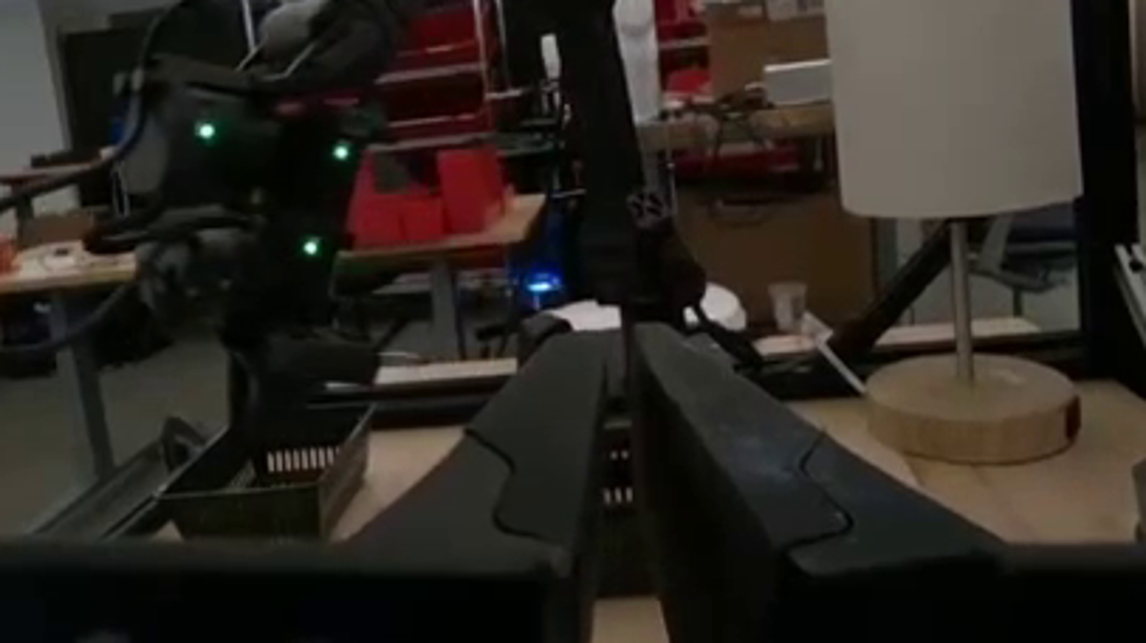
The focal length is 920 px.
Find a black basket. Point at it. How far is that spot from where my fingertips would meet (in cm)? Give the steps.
Where the fingertips would meet: pixel (633, 374), depth ≈ 11.0 cm
Black basket: pixel (275, 492), depth ≈ 57.4 cm
Forward = object depth - fingertip depth = 57.4 - 11.0 = 46.4 cm
Right of the fingertips ≈ -18.3 cm
Down from the fingertips ≈ 15.6 cm
Total distance = √(forward² + right² + down²) = √(46.4² + (-18.3)² + 15.6²) = 52.3 cm
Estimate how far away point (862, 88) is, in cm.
62.1
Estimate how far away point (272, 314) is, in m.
0.52
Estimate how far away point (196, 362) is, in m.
3.75
